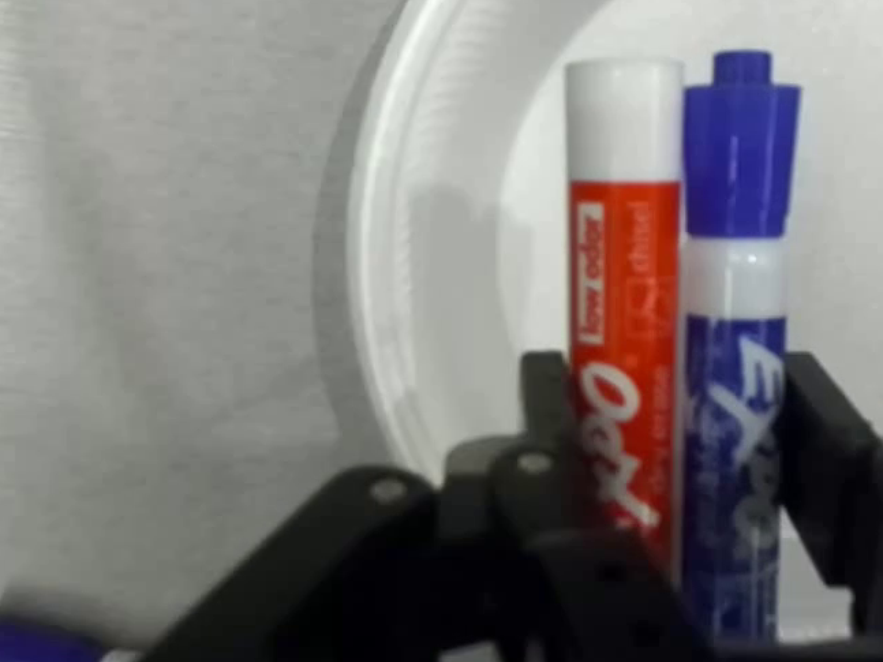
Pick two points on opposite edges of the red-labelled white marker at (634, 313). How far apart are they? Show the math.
Physical span ≈ 1.7 cm
Opposite edges: (569, 313), (678, 313)
Span in the image = 678 - 569 = 109 px
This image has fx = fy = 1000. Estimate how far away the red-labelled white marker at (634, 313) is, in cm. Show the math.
Depth = focal length · physical span / span in the image = 1000 · 1.7 / 109 = 15.6 cm
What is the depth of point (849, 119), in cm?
24.8
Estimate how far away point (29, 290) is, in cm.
24.1
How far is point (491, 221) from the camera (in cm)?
24.3
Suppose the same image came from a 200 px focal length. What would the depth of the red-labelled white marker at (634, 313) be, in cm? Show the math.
Depth = focal length · physical span / span in the image = 200 · 1.7 / 109 = 3.1 cm
